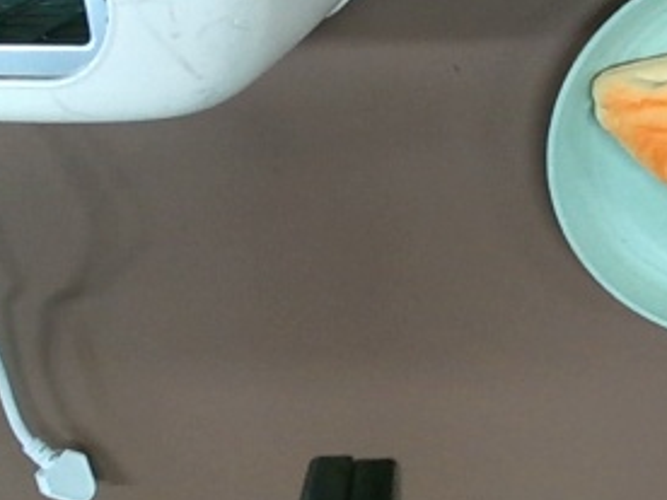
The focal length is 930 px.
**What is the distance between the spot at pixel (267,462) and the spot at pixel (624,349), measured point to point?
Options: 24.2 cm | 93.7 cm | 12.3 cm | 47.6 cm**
24.2 cm

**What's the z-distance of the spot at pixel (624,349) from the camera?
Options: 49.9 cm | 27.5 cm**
49.9 cm

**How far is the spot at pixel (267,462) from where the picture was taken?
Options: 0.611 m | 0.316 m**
0.611 m

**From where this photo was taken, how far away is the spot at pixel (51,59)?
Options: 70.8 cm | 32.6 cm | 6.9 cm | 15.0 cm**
32.6 cm

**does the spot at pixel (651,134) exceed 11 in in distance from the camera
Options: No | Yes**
Yes

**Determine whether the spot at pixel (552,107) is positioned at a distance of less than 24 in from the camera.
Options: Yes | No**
Yes

